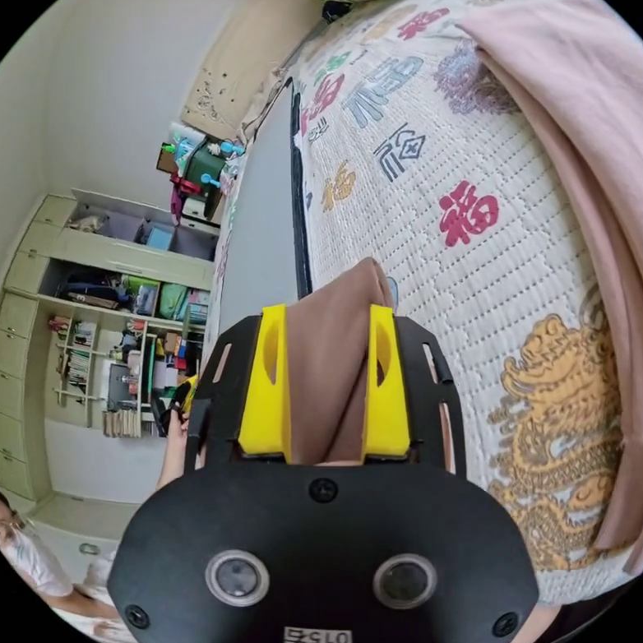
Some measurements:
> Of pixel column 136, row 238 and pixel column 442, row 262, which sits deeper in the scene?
pixel column 136, row 238
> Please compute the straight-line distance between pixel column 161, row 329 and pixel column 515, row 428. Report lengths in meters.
approx. 3.12 m
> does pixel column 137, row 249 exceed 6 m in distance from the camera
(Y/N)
N
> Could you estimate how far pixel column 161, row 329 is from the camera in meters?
approx. 2.44 m
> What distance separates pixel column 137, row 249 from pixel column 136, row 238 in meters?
approx. 0.32 m
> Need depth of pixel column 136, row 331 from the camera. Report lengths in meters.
approx. 2.27 m
